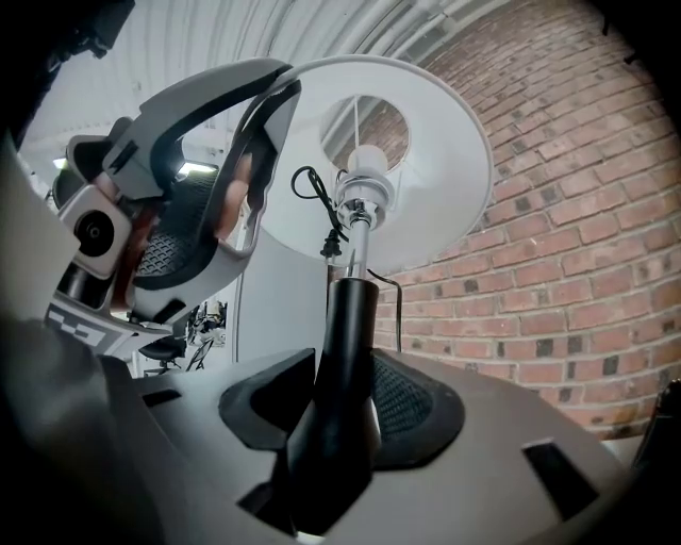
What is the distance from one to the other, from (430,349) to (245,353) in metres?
0.814

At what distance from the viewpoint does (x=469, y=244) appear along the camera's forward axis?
0.394 m

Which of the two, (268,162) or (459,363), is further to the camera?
(459,363)

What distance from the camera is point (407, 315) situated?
0.555 meters

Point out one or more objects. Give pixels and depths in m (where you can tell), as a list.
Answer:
- black cord [314, 186]
- black stem [344, 351]: 0.095 m

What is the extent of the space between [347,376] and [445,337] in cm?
47.4

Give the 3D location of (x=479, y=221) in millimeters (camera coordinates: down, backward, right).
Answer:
(-141, -370, 398)

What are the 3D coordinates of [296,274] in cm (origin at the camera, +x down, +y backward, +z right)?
(1.9, -90.6, -26.2)

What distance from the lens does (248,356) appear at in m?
0.681

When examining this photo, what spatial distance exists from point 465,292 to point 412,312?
0.199 m

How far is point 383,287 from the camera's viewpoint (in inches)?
26.81

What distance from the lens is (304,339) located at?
0.854 metres

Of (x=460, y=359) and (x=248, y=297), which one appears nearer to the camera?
(x=460, y=359)

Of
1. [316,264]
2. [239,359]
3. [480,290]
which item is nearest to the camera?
[480,290]

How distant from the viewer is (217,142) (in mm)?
1199

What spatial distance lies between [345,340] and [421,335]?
0.508 metres

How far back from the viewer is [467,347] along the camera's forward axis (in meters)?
0.356

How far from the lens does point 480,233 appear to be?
0.367 metres
